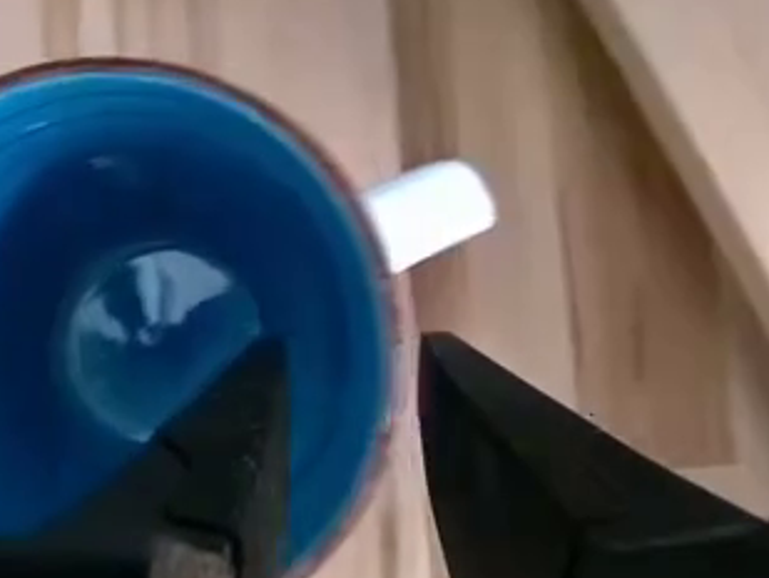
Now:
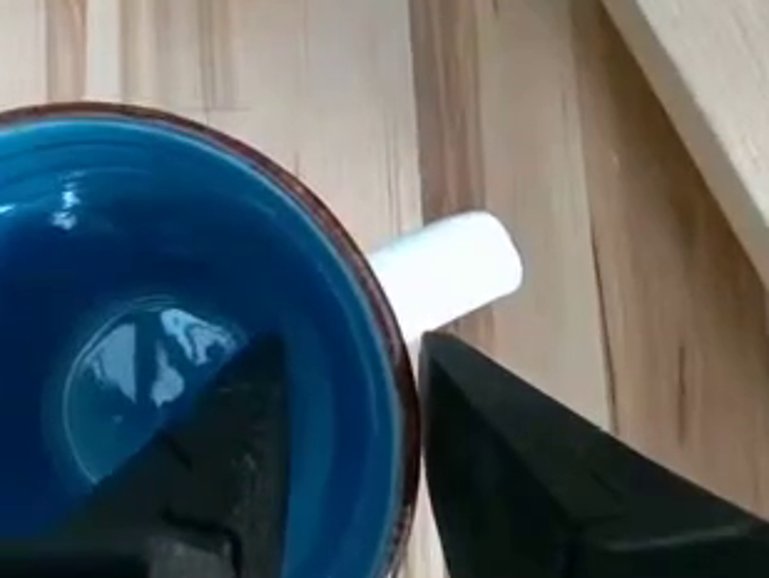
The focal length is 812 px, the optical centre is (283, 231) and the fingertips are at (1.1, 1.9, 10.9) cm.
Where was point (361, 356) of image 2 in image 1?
[352, 293]
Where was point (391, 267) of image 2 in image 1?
[378, 210]
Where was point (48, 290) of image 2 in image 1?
[62, 238]
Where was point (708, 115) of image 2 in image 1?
[661, 81]
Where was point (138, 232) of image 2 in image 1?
[146, 181]
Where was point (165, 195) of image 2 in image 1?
[174, 145]
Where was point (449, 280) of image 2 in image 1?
[428, 221]
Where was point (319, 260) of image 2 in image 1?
[318, 202]
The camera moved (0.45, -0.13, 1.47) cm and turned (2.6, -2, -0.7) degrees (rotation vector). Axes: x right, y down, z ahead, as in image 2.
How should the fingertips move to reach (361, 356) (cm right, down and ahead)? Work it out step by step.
Match in image 1: (352, 293)
Lens distortion: small
With the camera's turn undone = (352, 293) rotated by (-2.6, 2, 0.7) degrees = (380, 332)
Disparity in y = 332 - 356 = -24 px
Pixels from centre = 332 - 231 = 101 px
Depth = (focal length * move down - pixels from centre * move ahead) / disparity = (812 * (-0.13) - 101 * 1.47) / (-24) = (-105.56 - 148.47) / (-24) = -254.03 / (-24) = 10.6 cm
Right of the camera = (x - centre x) * depth / focal length = (361 - 283) * 10.6 / 812 = 1.0 cm
Down from the camera = (y - centre y) * depth / focal length = (356 - 231) * 10.6 / 812 = 1.6 cm
Offset = (right, down, depth) - fingertips = (1.0, 1.6, 10.6) - (1.1, 1.9, 10.9) = (-0.1, -0.3, -0.3) cm
Would closing now pinch that exact spot? yes
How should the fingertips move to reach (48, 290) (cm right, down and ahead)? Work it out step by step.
Match in image 1: (62, 238)
Lens distortion: small
With the camera's turn undone = (62, 238) rotated by (-2.6, 2, 0.7) degrees = (92, 272)
Disparity in x = 92 - 48 = 44 px
Pixels from centre = 92 - 283 = -191 px
Depth = (focal length * move right - pixels from centre * move ahead) / disparity = (812 * 0.45 - (-191) * 1.47) / 44 = (365.4 - (-280.77)) / 44 = 646.17 / 44 = 14.7 cm
Right of the camera = (x - centre x) * depth / focal length = (48 - 283) * 14.7 / 812 = -4.3 cm
Down from the camera = (y - centre y) * depth / focal length = (290 - 231) * 14.7 / 812 = 1.1 cm
Offset = (right, down, depth) - fingertips = (-4.3, 1.1, 14.7) - (1.1, 1.9, 10.9) = (-5.4, -0.8, 3.8) cm
Would closing now pinch that exact spot? no
